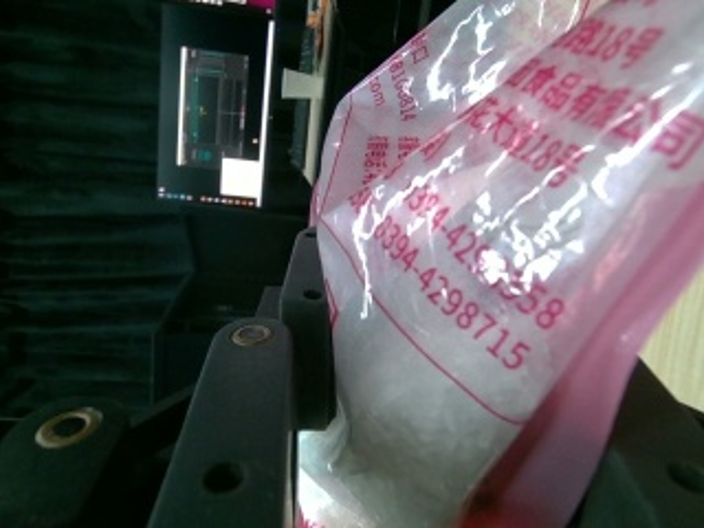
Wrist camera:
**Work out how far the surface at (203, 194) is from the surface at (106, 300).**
Around 89 cm.

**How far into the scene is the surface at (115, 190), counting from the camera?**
Approximately 218 cm.

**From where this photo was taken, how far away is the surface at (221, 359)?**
Its depth is about 7 cm.

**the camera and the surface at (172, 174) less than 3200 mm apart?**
Yes.

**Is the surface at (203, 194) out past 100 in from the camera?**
No.

